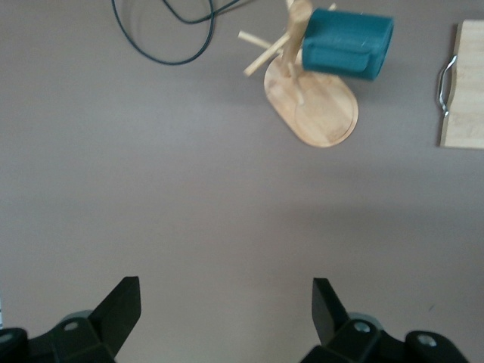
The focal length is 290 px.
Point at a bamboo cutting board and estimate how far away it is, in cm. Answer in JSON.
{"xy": [463, 130], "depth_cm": 58.2}
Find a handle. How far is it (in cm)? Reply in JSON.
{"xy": [454, 58], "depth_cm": 56.9}
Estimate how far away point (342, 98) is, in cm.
59.7
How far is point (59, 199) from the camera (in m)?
0.684
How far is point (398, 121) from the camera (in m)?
0.604
